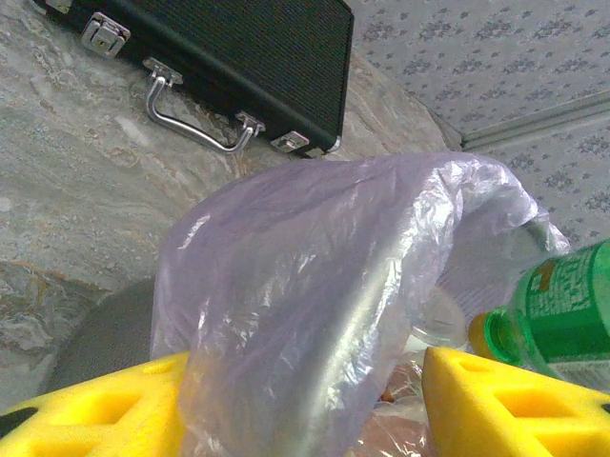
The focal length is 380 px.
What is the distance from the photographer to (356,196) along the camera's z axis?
8.9 centimetres

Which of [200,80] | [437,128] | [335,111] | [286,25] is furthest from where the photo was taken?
[437,128]

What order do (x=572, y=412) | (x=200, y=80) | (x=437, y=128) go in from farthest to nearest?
(x=437, y=128)
(x=200, y=80)
(x=572, y=412)

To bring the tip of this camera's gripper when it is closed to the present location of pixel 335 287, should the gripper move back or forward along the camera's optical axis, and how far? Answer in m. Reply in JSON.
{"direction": "back", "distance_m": 0.018}

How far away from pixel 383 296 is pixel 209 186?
326mm

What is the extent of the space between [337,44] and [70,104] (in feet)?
0.98

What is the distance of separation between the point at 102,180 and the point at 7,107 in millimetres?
78

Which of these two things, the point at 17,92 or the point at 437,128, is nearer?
the point at 17,92

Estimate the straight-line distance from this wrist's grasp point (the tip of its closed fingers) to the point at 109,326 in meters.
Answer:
0.25

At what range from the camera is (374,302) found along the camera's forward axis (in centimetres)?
7.3

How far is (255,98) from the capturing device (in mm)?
355

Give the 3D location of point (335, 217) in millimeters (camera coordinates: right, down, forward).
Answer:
(6, -3, 86)

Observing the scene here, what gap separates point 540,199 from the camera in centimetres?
77.2

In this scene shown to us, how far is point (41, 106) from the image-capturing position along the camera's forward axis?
0.922 ft

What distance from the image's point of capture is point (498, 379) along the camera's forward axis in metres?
0.07

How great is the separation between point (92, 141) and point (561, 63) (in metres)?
0.72

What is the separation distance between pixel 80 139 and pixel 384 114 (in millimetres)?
465

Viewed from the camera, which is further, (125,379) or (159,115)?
(159,115)

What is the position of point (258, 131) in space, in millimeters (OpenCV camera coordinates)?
(-54, -103, 394)

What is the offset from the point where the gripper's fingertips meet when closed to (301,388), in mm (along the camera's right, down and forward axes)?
(-3, -7, -27)

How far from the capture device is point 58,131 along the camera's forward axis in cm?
28.6

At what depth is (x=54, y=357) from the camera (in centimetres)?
26.7

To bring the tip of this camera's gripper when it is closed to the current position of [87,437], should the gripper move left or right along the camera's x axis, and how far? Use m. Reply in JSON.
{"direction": "left", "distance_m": 0.036}

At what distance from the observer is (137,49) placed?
0.30m

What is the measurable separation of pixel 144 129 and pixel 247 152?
0.11 m

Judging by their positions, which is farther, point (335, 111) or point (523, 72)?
point (523, 72)

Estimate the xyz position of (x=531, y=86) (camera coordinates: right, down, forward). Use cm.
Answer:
(41.5, -26.8, 69.3)
